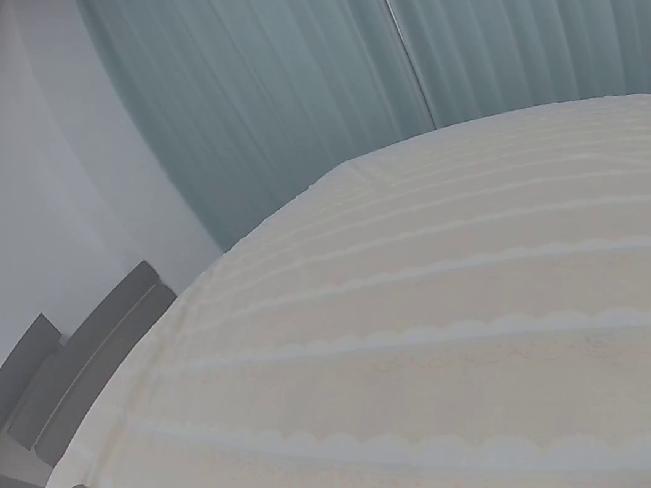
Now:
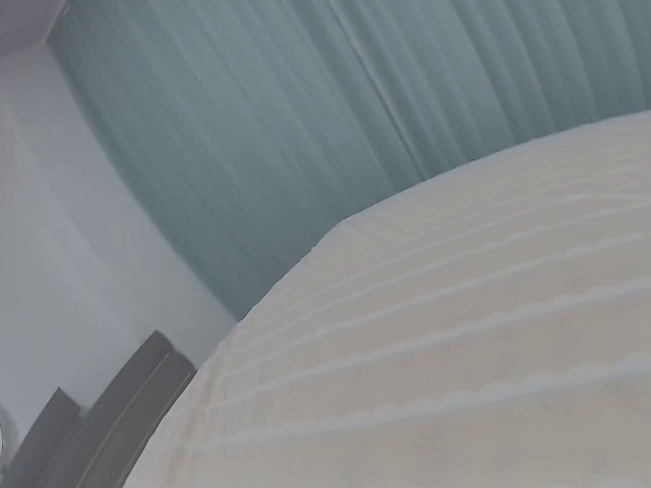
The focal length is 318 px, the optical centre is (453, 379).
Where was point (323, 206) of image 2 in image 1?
[327, 146]
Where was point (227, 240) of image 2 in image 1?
[225, 172]
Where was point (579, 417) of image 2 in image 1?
[550, 366]
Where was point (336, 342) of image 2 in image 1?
[311, 273]
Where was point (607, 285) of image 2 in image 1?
[602, 239]
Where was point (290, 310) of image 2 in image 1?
[274, 243]
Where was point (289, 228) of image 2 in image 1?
[289, 166]
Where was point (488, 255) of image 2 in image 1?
[483, 200]
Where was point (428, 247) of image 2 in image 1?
[423, 189]
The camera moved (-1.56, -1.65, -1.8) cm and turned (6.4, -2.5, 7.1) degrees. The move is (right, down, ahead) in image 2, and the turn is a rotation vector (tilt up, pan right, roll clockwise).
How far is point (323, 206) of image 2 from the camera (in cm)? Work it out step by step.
In image 1: (327, 146)
Lens distortion: too large to triangulate
Depth by eye ≈ 140.8 cm
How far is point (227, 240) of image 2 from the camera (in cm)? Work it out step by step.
In image 1: (225, 172)
Lens distortion: too large to triangulate
Depth by eye ≈ 157.4 cm
